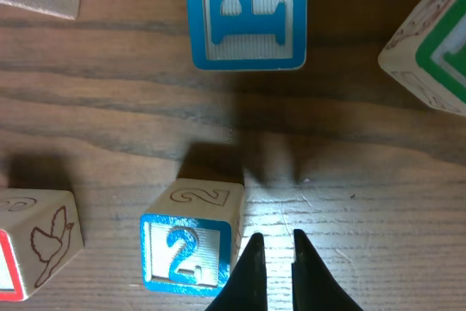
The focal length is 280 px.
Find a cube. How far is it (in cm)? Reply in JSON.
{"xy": [191, 221], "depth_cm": 8.7}
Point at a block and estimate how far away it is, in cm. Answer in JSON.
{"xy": [39, 225], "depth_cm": 10.2}
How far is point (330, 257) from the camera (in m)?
0.124
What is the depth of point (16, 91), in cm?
10.8
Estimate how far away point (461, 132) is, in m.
0.106
